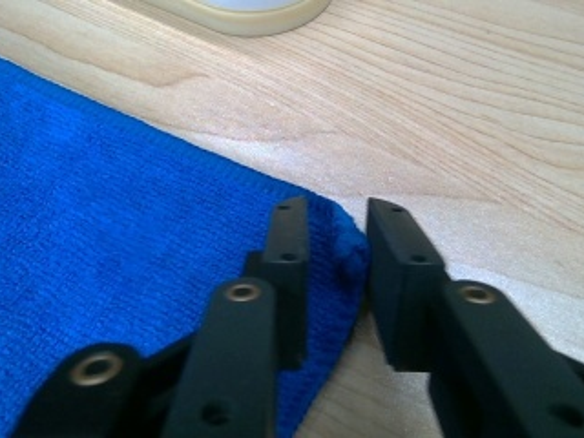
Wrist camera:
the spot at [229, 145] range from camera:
13.3 centimeters
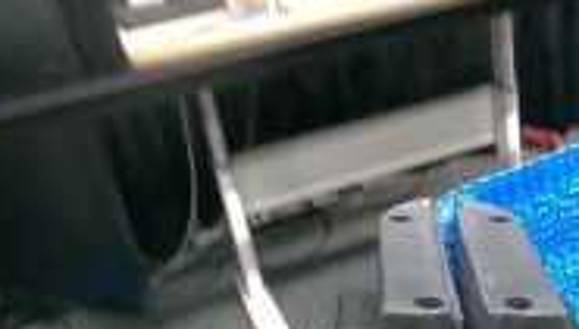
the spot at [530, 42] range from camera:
220.2 centimeters
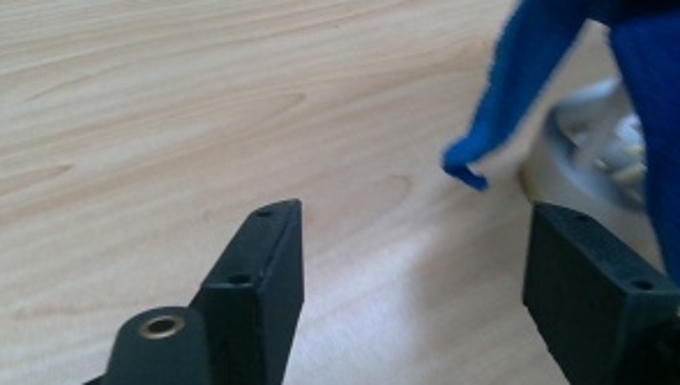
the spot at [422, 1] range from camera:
28.6 centimeters
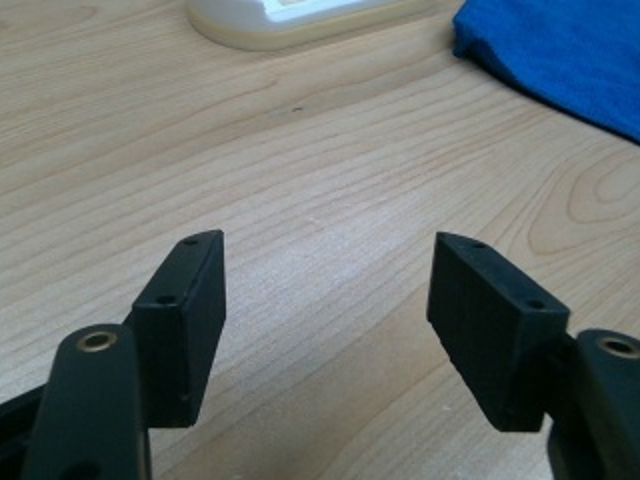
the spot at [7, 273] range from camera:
12.5 centimeters
